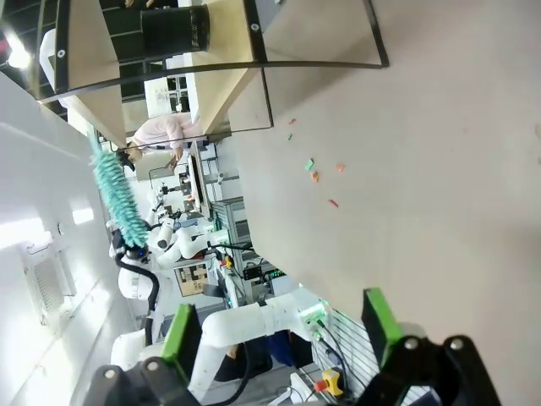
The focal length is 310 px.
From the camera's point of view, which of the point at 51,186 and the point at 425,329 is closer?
the point at 425,329

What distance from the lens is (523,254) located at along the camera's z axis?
0.198 meters

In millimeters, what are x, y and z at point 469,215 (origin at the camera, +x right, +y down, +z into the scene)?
(193, 7, 254)

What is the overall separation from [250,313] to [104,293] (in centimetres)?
449.9

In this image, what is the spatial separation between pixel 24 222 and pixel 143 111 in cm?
431.3

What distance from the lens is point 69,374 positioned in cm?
236.9

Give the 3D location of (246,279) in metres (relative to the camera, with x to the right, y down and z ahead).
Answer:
(-0.204, 0.587, 2.473)

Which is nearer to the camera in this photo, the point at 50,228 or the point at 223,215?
the point at 223,215

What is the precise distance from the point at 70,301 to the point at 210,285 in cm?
177.6

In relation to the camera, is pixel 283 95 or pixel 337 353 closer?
pixel 283 95

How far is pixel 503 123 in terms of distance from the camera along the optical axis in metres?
0.196

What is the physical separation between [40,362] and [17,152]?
6.693 feet

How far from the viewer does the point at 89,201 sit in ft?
15.203

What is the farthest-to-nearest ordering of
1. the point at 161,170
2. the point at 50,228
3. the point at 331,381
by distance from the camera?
the point at 161,170 > the point at 50,228 > the point at 331,381

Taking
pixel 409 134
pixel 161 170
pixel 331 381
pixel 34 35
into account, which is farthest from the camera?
pixel 161 170

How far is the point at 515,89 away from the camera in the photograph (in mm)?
175

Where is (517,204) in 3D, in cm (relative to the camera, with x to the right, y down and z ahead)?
(20.9, -0.4, 19.9)

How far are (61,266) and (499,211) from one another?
387.1 cm

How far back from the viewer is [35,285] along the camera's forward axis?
2.232m

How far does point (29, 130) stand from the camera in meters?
2.585

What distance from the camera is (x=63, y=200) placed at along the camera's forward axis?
11.410 feet

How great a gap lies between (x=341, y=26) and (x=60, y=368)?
3425mm

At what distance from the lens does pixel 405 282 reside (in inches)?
14.37
